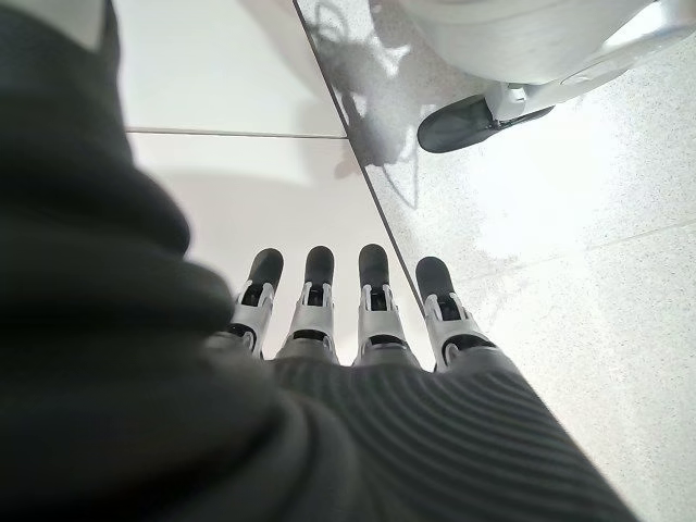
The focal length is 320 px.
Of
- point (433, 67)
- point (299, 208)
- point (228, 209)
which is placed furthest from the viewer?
point (433, 67)

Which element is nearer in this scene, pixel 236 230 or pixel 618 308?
pixel 236 230

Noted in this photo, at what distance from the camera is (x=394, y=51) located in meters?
0.49

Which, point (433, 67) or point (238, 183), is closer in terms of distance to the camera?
point (238, 183)

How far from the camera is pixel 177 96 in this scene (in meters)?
0.21

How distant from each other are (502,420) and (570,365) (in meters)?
0.64

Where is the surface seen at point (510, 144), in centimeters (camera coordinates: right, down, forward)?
(28.5, -18.1, 49.1)

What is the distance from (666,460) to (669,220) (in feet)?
1.30

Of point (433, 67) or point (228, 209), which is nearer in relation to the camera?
point (228, 209)

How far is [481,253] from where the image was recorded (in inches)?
21.70

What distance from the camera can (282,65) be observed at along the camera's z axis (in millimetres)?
369

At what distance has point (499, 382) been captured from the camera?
0.07 metres

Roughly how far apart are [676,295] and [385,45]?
0.56 m

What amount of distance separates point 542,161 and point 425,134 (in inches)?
6.81

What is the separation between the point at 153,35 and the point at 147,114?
0.07 metres

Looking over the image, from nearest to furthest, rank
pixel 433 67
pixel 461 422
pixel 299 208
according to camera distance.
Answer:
pixel 461 422
pixel 299 208
pixel 433 67

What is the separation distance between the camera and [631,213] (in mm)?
457

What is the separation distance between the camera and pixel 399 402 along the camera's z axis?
0.06m

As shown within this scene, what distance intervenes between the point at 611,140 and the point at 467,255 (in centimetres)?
24.2

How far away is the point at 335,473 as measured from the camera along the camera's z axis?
51 millimetres

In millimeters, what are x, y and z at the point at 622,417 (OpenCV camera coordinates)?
(497, 252, 530)

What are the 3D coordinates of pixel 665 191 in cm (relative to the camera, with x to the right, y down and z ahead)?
(46.4, -9.8, 43.2)

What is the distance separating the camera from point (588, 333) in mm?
523
